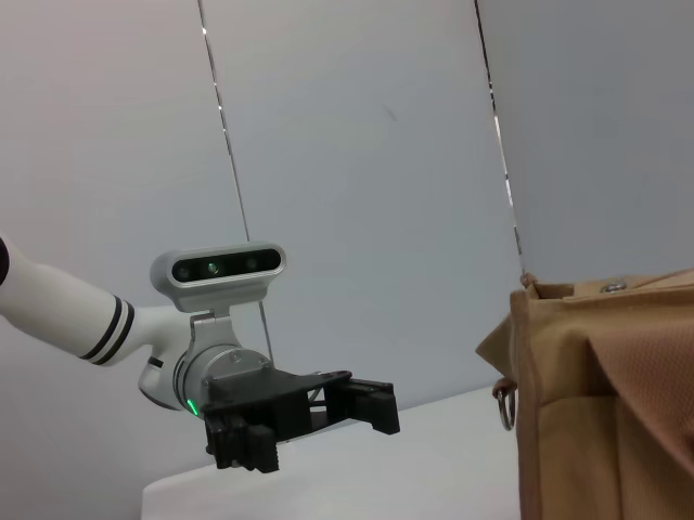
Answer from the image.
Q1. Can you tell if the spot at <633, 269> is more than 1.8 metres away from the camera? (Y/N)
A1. N.

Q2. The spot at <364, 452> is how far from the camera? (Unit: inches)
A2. 32.1 inches.

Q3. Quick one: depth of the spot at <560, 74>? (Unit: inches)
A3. 33.0 inches.

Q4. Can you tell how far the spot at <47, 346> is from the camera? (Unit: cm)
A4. 80.1 centimetres.

